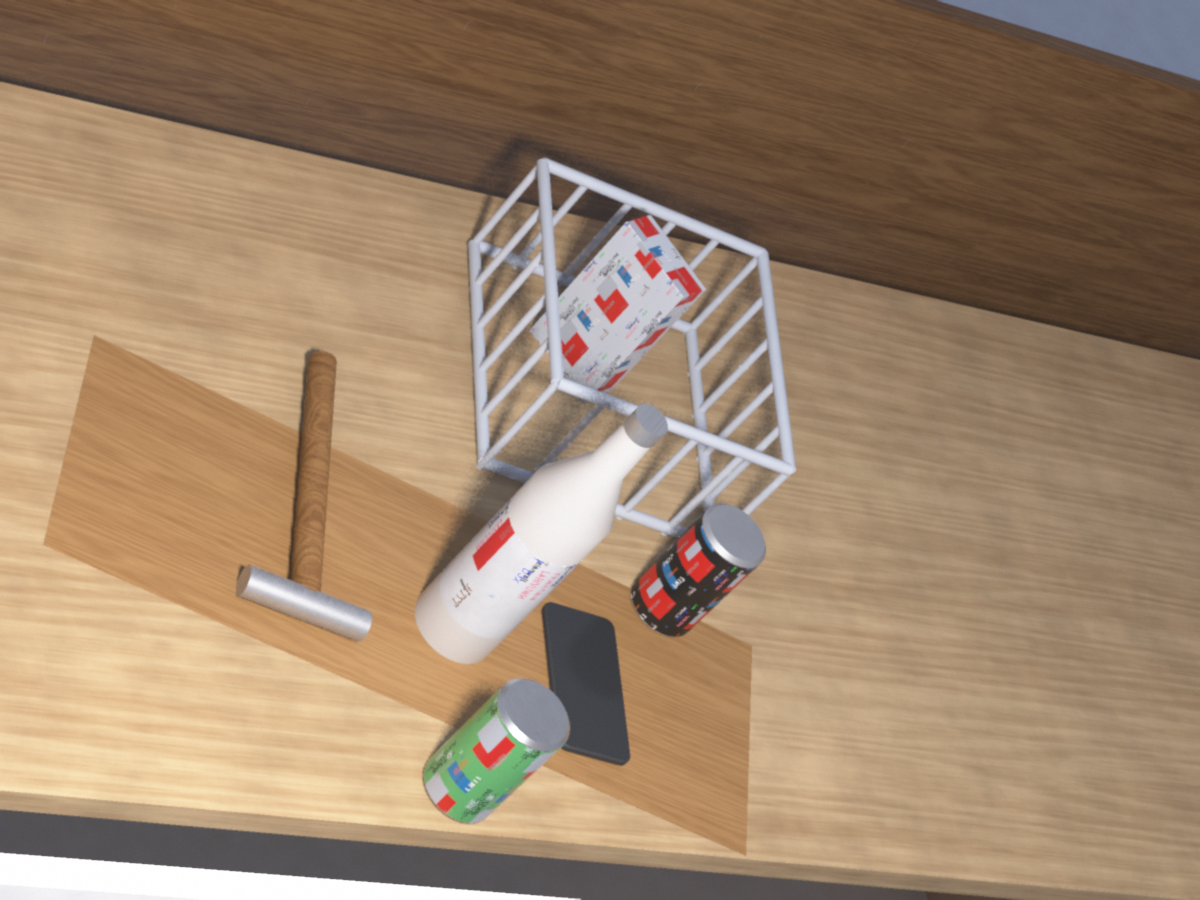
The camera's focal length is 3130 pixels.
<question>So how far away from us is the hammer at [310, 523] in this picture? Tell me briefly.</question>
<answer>8.4 feet or so.</answer>
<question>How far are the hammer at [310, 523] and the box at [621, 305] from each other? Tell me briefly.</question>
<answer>~1.4 feet</answer>
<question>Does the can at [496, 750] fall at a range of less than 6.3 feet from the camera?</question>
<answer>No.</answer>
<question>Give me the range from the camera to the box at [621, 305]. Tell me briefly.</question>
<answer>Depth: 9.3 feet.</answer>
